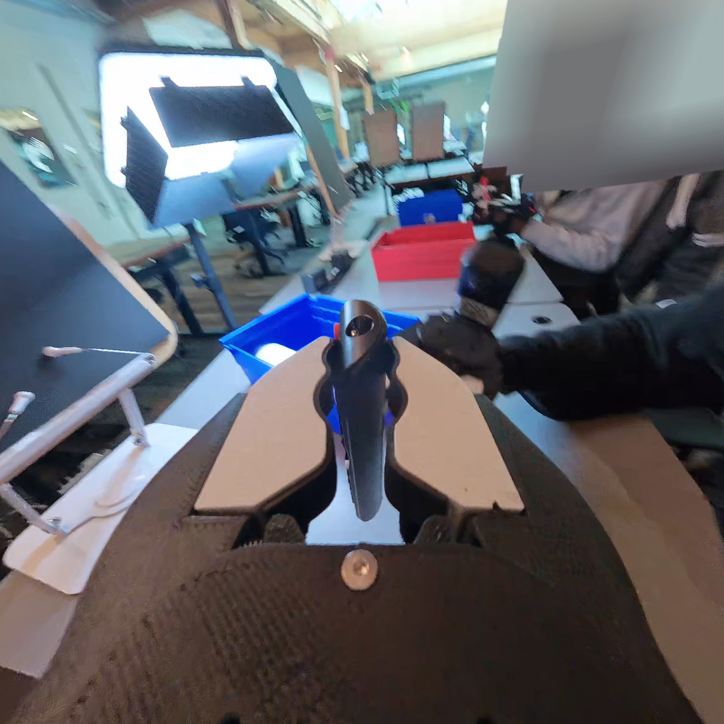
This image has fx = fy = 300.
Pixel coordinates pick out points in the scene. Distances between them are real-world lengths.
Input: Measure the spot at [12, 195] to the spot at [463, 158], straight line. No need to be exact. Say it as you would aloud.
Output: three hundred sixty-seven centimetres
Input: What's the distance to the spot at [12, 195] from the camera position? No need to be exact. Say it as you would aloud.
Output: thirty-four centimetres
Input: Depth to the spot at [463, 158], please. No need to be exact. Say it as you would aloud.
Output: three hundred thirteen centimetres
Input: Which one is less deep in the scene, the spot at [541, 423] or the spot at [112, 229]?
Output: the spot at [541, 423]
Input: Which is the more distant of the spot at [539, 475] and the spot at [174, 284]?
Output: the spot at [174, 284]
